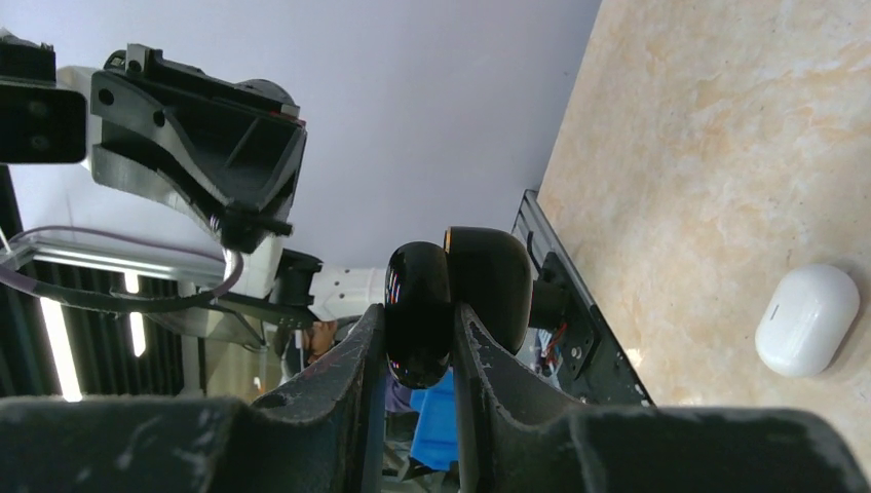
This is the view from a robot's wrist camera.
Next: overall length of the white pod at (x=807, y=319). Report lengths in centimeters. Answer: about 6.7 cm
What is the distance between the camera and the charging case at (x=419, y=308)? Report lengths in centimeters. Answer: about 13.2 cm
distance from camera to the white pod at (x=807, y=319)? Report lengths in centimeters. Answer: about 23.9 cm
For this image, determine the depth of the worktop at (x=719, y=154). Report lengths in centimeters. Answer: about 35.5 cm
